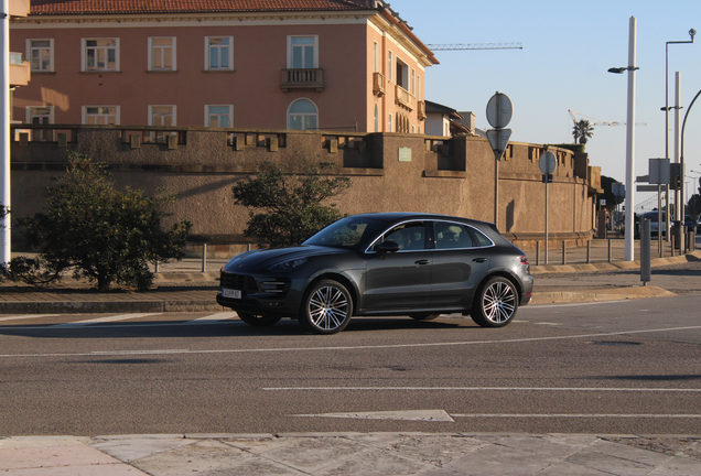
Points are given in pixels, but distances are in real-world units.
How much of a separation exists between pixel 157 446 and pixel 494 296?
769cm

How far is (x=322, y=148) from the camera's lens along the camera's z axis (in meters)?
28.5

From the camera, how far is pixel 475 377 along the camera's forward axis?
8.12 meters

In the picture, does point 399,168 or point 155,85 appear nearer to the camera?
point 399,168

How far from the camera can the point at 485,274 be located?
1188 cm

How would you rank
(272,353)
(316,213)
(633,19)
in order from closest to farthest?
(272,353), (316,213), (633,19)

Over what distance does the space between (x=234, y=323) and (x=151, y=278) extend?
3.48 meters

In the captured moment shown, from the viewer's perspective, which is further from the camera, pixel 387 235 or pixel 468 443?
pixel 387 235

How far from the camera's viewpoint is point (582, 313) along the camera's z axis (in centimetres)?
1430

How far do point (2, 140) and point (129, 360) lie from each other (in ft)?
31.5

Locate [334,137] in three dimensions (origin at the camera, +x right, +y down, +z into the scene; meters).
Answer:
(-0.56, -3.51, 29.08)

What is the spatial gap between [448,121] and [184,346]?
6859 cm

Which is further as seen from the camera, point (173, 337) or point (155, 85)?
point (155, 85)

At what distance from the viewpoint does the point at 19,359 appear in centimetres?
862

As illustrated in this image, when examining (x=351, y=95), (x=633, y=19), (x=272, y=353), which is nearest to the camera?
(x=272, y=353)

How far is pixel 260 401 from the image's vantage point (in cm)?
680

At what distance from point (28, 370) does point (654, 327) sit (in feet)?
28.4

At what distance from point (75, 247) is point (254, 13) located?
90.6 feet

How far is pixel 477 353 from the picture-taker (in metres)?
9.65

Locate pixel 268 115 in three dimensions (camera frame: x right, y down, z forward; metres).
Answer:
(-3.99, -5.98, 40.66)

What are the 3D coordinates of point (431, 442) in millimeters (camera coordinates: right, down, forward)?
(523, 1319, 5391)

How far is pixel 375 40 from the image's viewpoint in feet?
137

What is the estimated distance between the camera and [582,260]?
93.1ft
